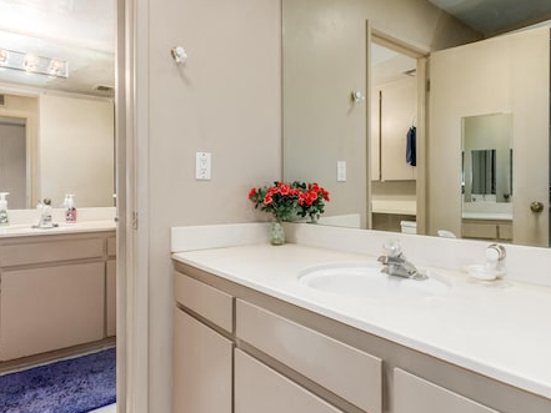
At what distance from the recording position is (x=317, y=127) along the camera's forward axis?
1787mm

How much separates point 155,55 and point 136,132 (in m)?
0.33

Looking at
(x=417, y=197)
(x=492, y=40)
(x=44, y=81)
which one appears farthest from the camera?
(x=44, y=81)

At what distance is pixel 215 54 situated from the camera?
5.27ft

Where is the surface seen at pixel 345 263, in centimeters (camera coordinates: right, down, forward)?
(26, 21, 132)

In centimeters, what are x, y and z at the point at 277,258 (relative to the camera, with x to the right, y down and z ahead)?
(1, 20, 141)

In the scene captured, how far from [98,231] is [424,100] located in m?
2.20

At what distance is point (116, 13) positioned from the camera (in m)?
1.68

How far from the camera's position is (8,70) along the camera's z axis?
2.62 m

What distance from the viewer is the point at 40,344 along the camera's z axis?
235 cm

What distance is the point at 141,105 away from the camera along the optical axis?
1430mm

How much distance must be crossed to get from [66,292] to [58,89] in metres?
1.56

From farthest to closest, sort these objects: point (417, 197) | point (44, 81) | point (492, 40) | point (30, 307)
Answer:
point (44, 81)
point (30, 307)
point (417, 197)
point (492, 40)

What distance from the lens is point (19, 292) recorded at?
2274 mm

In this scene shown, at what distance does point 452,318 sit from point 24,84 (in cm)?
316

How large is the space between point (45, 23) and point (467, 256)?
9.71 feet

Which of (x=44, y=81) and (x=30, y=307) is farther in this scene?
(x=44, y=81)

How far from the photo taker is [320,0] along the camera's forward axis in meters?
1.76

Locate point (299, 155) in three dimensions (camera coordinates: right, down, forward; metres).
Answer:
(0.12, -0.26, 1.83)

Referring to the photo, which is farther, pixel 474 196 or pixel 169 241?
pixel 169 241

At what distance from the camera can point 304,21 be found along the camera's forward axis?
1.80 m

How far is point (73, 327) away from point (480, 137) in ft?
8.52
